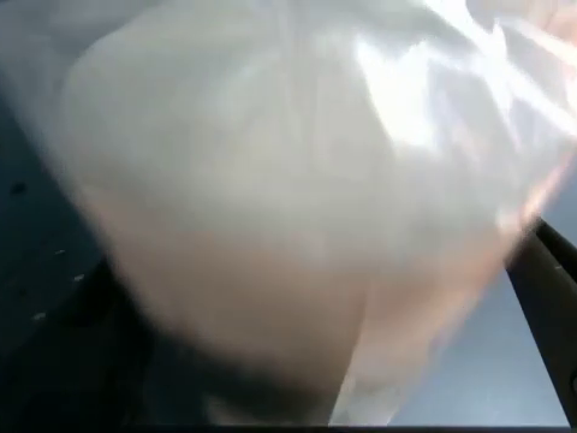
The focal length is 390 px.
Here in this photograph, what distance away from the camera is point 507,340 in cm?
22.3

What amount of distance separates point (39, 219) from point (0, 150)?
3.9 cm

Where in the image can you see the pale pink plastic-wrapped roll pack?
(310, 206)

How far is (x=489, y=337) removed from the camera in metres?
0.225

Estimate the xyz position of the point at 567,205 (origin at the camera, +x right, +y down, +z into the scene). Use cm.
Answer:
(21.7, -0.9, 29.3)

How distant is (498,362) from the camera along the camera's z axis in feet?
0.707

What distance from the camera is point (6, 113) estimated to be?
0.172 metres

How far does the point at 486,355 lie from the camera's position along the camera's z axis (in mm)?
218

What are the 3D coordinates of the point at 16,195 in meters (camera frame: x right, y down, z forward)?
(-0.125, -0.010, 0.186)

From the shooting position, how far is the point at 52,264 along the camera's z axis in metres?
0.217

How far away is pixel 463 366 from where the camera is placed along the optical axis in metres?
0.215

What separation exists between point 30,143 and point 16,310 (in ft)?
0.289

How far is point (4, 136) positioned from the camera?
0.174 metres
